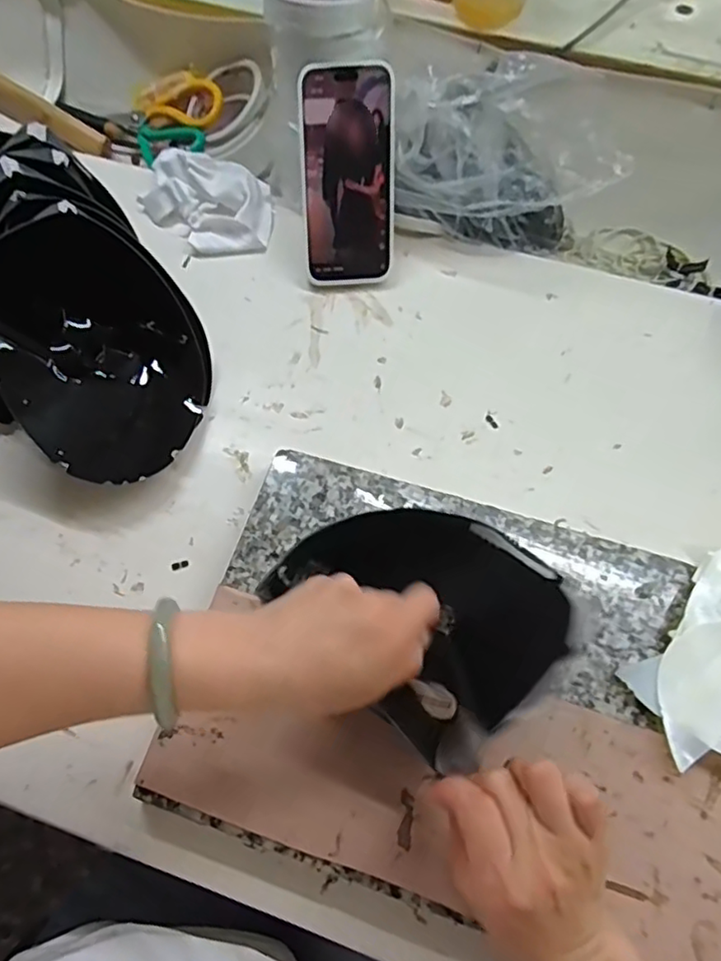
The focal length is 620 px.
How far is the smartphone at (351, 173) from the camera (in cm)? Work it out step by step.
Opposite edges: (345, 63), (345, 287)
True span across the view ≈ 19.7 cm
Apparent span = 287 - 63 = 224 px
Depth = focal length * true span / apparent span = 620 * 19.7 / 224 = 54.5 cm
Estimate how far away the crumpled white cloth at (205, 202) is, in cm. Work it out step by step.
Opposite edges: (138, 202), (272, 202)
True span across the view ≈ 13.3 cm
Apparent span = 272 - 138 = 134 px
Depth = focal length * true span / apparent span = 620 * 13.3 / 134 = 61.5 cm
